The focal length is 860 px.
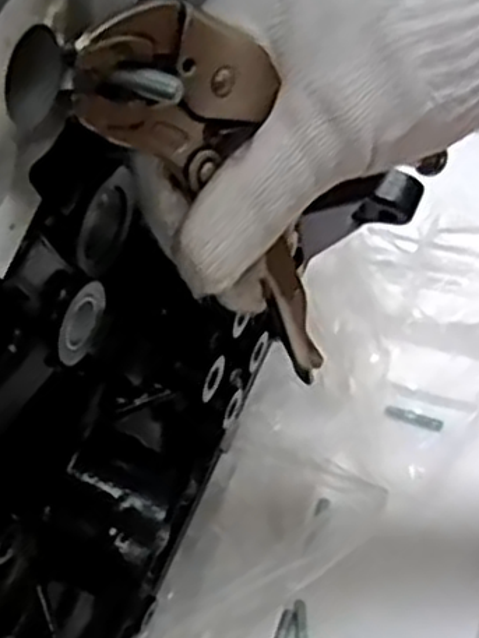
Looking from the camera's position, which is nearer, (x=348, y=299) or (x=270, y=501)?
(x=270, y=501)

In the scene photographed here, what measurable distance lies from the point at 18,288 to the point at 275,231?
3.34 inches

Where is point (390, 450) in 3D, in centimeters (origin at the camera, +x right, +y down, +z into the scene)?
(11.0, 9.7, 63.2)

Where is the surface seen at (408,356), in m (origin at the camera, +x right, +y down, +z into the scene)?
(0.129, 0.031, 0.675)

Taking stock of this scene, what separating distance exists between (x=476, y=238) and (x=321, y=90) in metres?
0.433

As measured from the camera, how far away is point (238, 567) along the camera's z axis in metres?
0.500

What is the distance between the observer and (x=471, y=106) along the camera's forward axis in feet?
0.935

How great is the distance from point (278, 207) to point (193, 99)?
0.136 feet

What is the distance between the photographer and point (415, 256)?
0.679 metres

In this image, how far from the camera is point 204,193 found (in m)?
0.283

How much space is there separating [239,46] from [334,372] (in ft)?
1.256

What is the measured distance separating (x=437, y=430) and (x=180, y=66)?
1.489ft

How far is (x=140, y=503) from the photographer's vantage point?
1.184 ft

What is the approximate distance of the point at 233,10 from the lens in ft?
0.939

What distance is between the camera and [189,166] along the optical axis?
28.5 centimetres

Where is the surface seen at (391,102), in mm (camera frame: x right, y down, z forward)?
(45, -63, 275)

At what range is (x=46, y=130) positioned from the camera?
25.0 centimetres

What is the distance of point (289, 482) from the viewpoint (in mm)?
565

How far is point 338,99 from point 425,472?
1.348 ft
